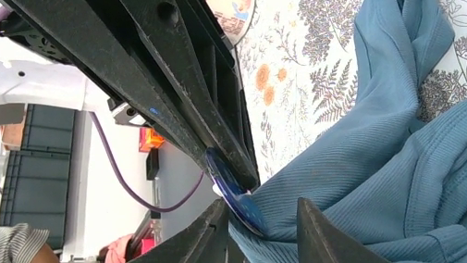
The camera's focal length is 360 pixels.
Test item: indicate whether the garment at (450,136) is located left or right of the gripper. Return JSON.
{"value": "right"}
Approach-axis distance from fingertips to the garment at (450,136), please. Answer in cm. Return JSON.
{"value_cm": 7}
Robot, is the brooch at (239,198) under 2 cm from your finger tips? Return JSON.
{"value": true}
